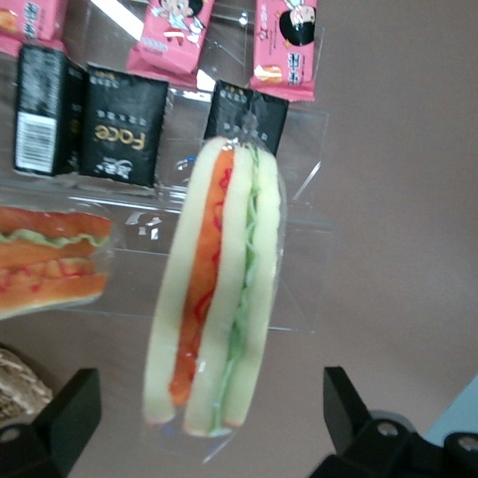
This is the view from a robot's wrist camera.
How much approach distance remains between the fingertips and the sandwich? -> 0.027 m.
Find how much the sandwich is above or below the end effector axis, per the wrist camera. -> 0.027 m up.
